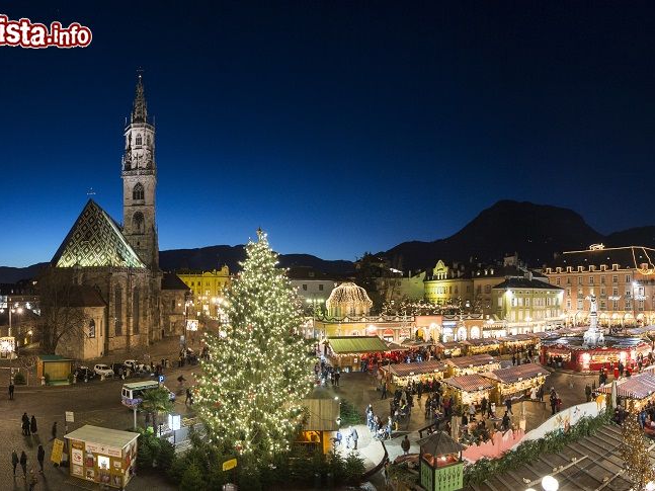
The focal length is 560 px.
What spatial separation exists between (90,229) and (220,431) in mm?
42270

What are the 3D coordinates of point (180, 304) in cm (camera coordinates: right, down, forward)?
(-1966, 789, 7489)

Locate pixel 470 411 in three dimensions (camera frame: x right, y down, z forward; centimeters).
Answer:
(715, 832, 2802)

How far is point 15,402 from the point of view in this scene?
98.4ft

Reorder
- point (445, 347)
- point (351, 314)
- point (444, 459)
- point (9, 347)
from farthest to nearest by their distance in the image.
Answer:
1. point (351, 314)
2. point (445, 347)
3. point (9, 347)
4. point (444, 459)

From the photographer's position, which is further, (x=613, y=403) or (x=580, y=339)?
(x=580, y=339)

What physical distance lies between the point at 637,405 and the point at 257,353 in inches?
809

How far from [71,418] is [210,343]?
5728 mm

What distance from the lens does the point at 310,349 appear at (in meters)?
21.2

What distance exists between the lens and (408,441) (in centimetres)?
2208

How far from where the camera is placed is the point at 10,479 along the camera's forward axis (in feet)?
61.9

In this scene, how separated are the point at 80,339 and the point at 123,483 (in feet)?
109

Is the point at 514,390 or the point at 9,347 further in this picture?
the point at 9,347

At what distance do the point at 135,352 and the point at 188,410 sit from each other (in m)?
27.0

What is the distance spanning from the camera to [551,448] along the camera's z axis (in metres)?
22.2

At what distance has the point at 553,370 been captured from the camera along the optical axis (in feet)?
140

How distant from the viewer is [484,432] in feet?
74.4

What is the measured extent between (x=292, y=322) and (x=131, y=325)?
4030 cm

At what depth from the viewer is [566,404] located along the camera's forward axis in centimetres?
3120

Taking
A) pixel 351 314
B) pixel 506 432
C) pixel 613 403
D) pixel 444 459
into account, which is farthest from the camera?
pixel 351 314

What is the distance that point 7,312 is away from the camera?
55.6m

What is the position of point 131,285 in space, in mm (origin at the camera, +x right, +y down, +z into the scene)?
(-19814, 4103, 56386)

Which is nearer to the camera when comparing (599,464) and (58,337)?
(599,464)
